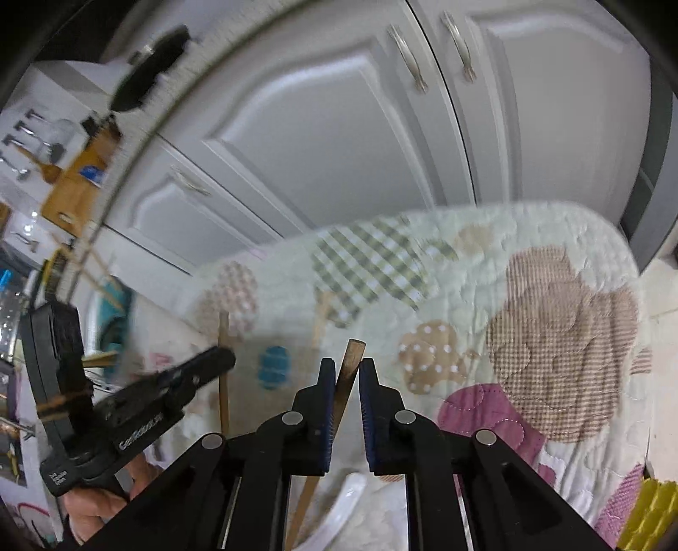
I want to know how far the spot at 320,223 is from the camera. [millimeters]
558 mm
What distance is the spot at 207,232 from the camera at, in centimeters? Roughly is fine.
60 cm
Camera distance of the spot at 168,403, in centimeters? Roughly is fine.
11 cm
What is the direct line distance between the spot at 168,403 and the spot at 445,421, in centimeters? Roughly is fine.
16 cm
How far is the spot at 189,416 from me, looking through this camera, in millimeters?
262 mm
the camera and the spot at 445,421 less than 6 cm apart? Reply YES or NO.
NO
